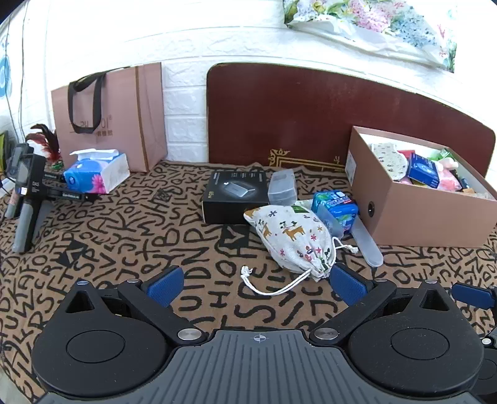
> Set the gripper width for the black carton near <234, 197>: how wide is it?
10 cm
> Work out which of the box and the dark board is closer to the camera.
The box
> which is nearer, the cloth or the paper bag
The cloth
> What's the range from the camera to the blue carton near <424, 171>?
29 cm
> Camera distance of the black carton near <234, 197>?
35 cm
